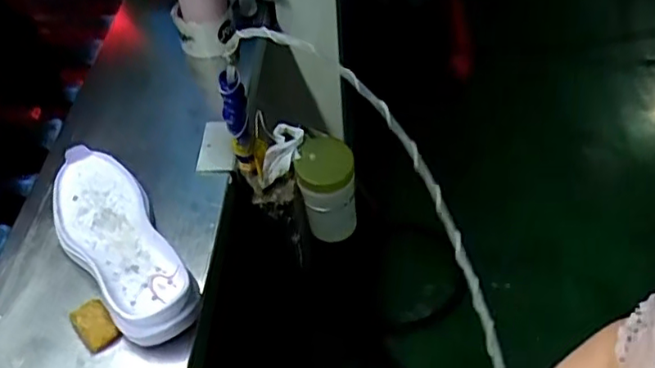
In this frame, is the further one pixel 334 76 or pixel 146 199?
pixel 334 76

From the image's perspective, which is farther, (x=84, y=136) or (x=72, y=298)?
(x=84, y=136)

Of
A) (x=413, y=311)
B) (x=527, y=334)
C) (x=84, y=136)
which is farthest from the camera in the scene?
(x=527, y=334)

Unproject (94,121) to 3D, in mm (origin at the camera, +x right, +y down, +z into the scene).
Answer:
(-292, -78, 777)

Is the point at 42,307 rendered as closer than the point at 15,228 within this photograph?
Yes

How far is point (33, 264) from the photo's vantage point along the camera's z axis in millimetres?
659

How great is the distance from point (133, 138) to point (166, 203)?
118 mm

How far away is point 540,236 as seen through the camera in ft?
4.93

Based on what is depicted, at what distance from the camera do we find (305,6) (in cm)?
95.3

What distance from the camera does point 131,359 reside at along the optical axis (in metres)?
0.58

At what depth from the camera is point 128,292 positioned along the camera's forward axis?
23.88 inches

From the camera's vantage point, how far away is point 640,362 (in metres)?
0.32

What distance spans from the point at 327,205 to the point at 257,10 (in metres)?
0.39

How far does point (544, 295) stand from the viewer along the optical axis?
1.62 meters

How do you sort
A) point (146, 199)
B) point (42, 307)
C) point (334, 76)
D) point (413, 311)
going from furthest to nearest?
point (413, 311)
point (334, 76)
point (146, 199)
point (42, 307)

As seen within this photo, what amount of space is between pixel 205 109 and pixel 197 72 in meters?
0.10

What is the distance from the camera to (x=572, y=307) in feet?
5.56

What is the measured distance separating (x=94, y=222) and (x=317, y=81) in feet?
1.83

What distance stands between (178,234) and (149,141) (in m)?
0.14

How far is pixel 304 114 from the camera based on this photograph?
1131mm

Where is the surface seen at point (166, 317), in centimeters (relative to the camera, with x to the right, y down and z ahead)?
(-14.4, 12.0, 55.4)

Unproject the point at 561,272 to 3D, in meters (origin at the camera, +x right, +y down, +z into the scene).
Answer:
(0.598, 0.227, 1.587)

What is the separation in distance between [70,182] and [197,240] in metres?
0.16
